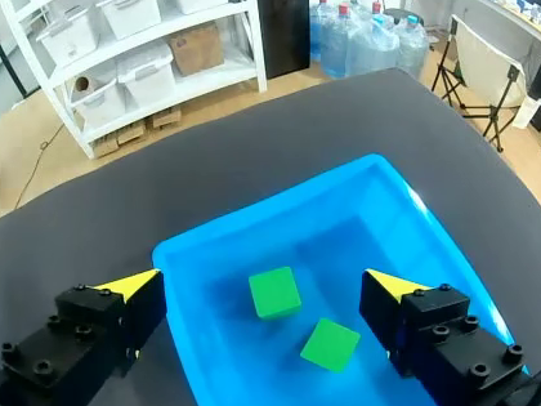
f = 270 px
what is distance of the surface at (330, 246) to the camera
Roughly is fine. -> That's 22 centimetres.
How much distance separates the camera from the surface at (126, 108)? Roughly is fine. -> Maybe 128 centimetres.
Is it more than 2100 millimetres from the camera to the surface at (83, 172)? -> no
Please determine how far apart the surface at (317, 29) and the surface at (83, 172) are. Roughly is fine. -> Somewhere around 162 centimetres.
